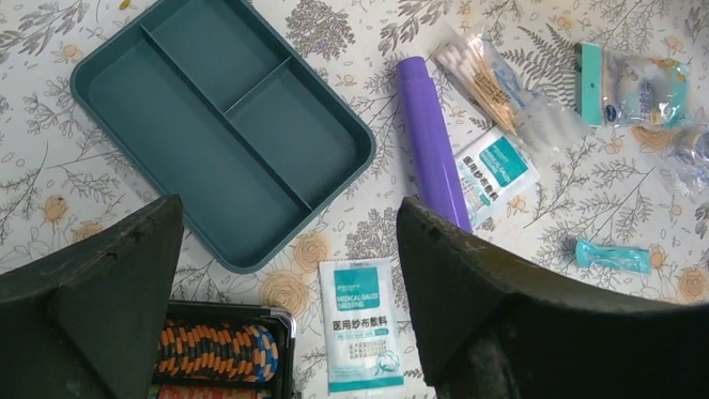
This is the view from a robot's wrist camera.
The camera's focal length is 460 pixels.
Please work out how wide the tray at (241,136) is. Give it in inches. 8.5 in
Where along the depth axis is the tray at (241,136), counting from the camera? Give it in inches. 14.6 in
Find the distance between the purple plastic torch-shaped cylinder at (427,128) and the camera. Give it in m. 0.371 m
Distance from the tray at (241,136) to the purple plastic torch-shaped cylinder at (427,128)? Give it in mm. 150 mm
